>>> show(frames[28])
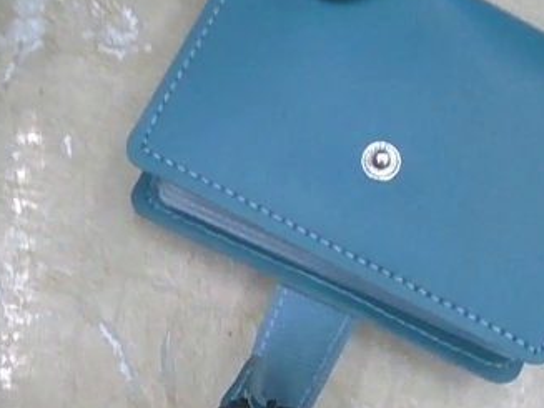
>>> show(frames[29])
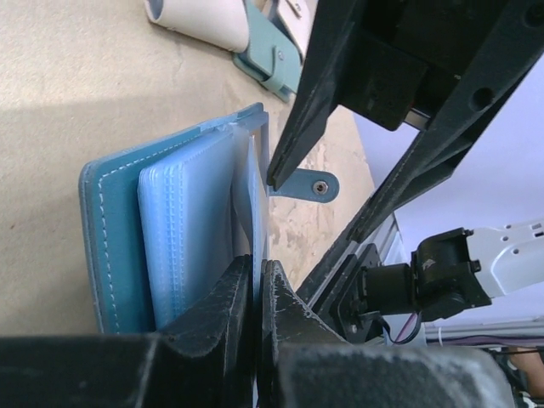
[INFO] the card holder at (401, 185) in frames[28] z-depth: 6 inches
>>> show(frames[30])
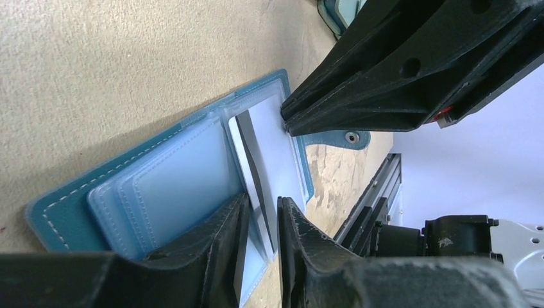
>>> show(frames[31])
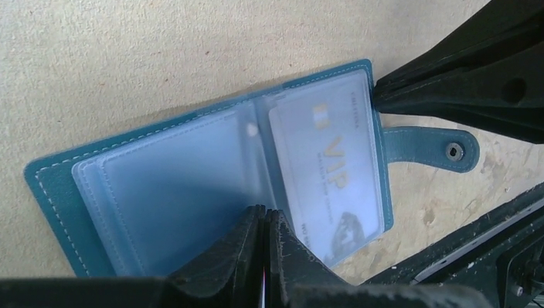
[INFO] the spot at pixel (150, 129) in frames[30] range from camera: 4 inches
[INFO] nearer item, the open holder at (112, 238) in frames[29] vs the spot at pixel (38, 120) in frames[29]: the open holder at (112, 238) in frames[29]
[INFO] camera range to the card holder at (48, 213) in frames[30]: 3 inches
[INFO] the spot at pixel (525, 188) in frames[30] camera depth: 21 inches
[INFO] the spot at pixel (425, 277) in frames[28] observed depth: 6 inches
